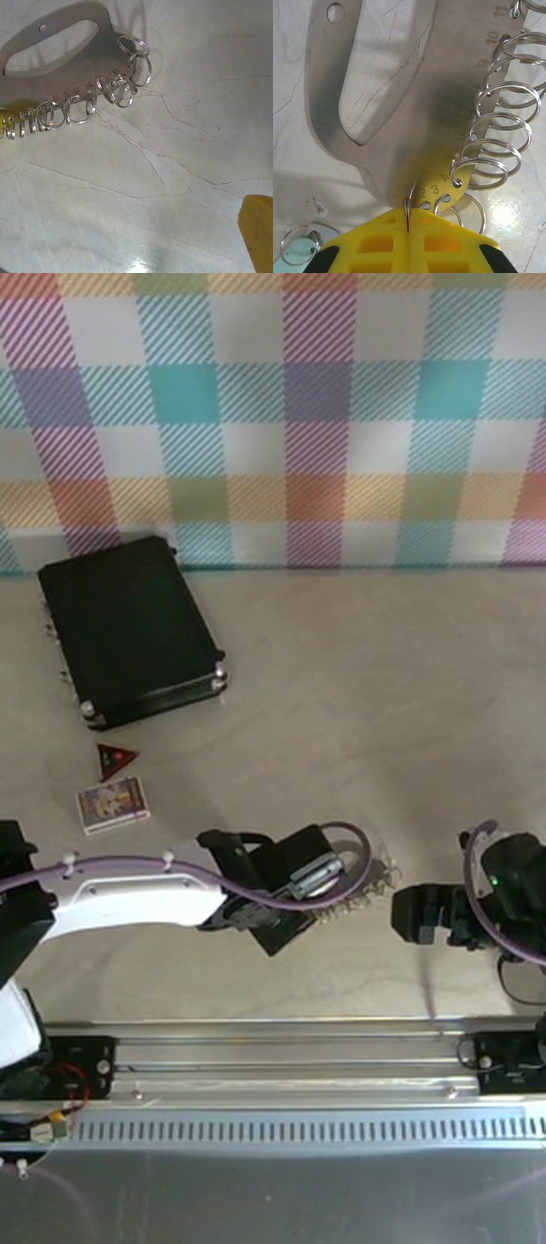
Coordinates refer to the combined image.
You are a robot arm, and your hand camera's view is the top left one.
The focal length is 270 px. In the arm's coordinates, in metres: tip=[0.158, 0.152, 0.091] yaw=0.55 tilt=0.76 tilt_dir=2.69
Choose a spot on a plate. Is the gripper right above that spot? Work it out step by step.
Plate: pixel (70, 73)
Where the gripper would land: (166, 186)
Gap right in the picture ≈ -0.070 m
Gap up in the picture ≈ 0.085 m
Picture right, in the arm's axes = (cos(yaw), sin(yaw)) = (cos(0.55), sin(0.55)) = (0.853, 0.523)
Picture up, in the arm's axes = (-sin(yaw), cos(yaw)) = (-0.523, 0.853)
Move = gap right × picture right + gap up × picture up = -0.070 × (0.853, 0.523) + 0.085 × (-0.523, 0.853) = (-0.104, 0.036) m
Target = tip + move = (0.158, 0.152) + (-0.104, 0.036) = (0.054, 0.188) m
Distance to move = √((-0.104)² + 0.036²) = 0.110 m
Lined up (within 0.02 m)? 0.110 ≥ 0.02, so no
